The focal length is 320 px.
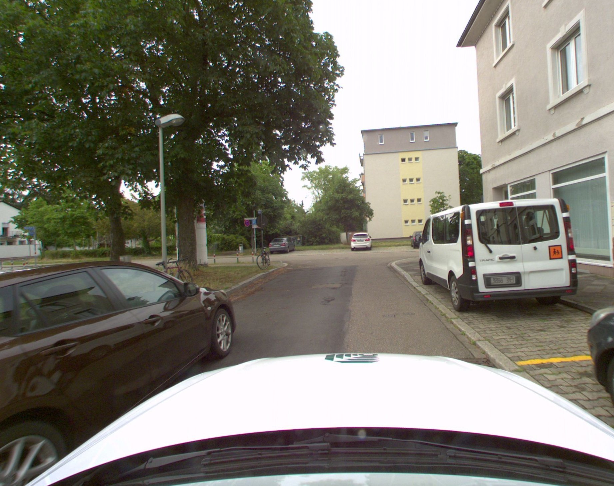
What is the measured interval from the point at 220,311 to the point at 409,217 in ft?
133

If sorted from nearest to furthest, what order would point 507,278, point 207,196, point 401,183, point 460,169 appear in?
point 507,278 < point 207,196 < point 401,183 < point 460,169

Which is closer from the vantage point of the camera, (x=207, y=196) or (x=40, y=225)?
(x=207, y=196)

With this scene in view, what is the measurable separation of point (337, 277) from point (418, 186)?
34357 millimetres

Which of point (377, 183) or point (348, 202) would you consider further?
point (377, 183)

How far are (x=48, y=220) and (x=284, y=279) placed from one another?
1315 inches

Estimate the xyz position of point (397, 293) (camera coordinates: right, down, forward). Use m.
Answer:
(2.32, 1.27, 8.03)

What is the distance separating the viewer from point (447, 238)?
6.12 m

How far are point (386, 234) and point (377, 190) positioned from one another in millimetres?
6020

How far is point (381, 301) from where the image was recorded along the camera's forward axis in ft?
23.8

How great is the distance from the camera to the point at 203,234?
17103mm

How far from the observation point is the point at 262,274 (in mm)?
13724

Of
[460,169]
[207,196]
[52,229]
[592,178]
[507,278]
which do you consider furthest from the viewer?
[460,169]

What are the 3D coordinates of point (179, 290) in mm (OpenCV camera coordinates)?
(-1413, 529, 3896)

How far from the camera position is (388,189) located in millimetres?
42455

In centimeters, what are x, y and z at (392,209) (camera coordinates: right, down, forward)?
(1167, -450, 4239)

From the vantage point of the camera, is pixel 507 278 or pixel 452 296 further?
pixel 452 296

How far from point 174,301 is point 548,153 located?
1059 cm

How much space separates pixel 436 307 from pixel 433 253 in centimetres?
133

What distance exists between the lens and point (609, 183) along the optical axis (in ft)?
21.7

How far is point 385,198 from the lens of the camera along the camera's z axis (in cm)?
4257

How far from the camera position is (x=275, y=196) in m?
31.8

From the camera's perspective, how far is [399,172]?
42007 mm
